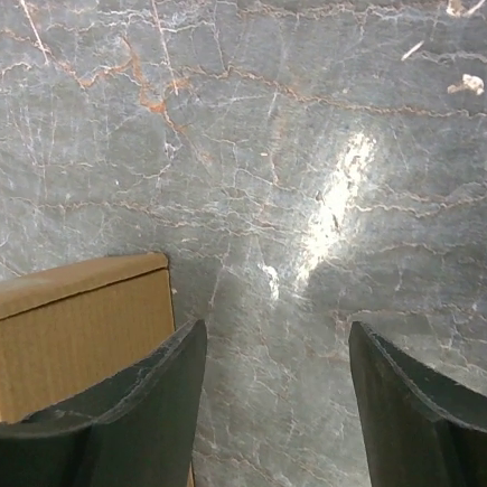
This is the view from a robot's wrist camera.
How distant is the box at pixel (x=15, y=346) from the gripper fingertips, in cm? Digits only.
9

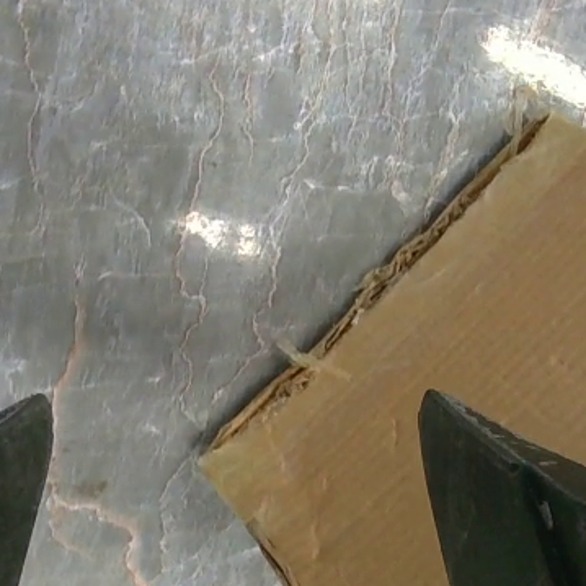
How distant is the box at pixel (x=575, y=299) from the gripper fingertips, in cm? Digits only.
12

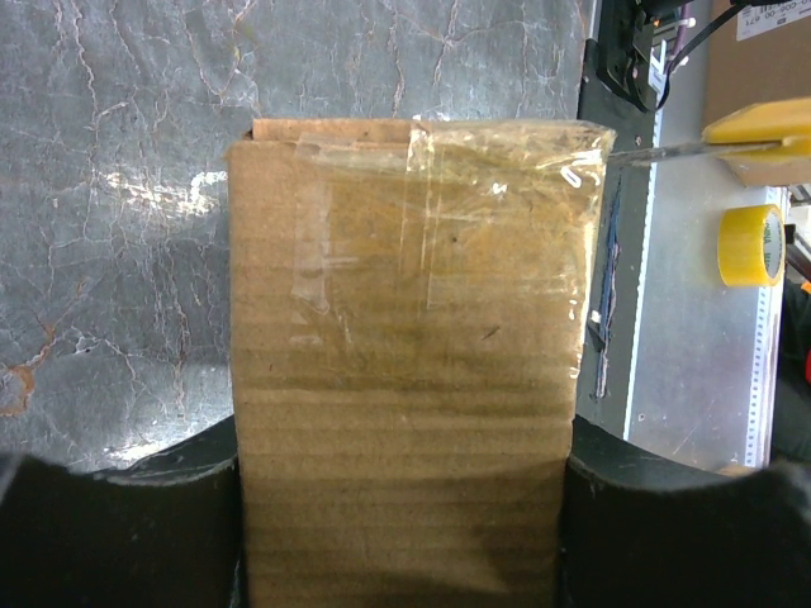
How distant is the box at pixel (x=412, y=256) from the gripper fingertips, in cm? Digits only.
9

